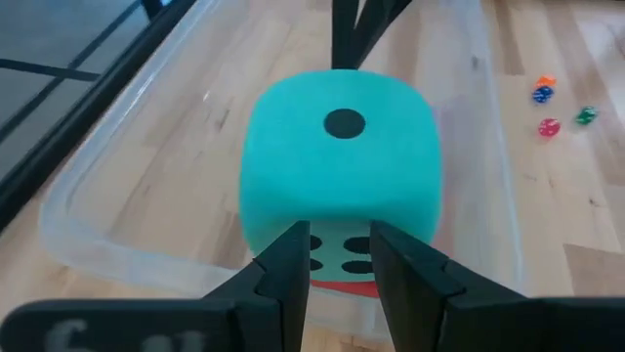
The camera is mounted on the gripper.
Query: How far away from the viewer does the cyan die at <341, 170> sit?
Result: 0.115m
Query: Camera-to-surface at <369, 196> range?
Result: 0.111m
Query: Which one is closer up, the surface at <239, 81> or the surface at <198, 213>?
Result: the surface at <198, 213>
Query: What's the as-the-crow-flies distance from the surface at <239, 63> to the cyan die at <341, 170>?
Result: 0.358m
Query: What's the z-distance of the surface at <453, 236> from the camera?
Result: 0.274m
